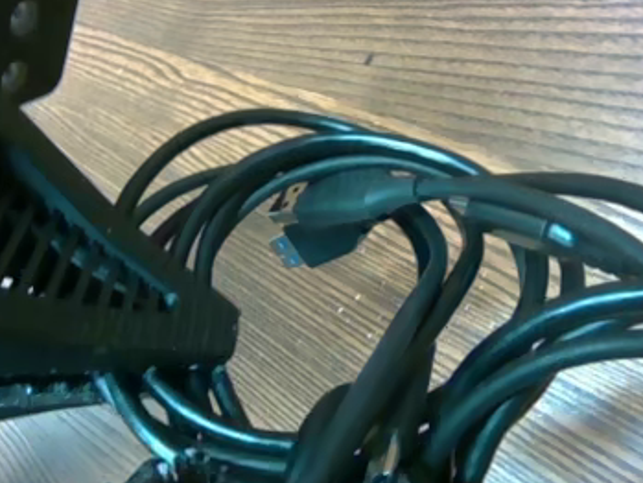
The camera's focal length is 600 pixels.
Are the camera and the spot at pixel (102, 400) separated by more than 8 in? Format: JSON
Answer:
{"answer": false}
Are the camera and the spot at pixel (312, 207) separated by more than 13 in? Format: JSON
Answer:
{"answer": false}
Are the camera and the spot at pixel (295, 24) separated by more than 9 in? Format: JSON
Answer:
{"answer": true}
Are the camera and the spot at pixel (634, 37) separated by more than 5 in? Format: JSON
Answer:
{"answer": true}
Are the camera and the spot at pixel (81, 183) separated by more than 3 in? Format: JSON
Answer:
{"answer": true}
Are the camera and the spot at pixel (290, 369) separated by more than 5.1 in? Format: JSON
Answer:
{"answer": true}
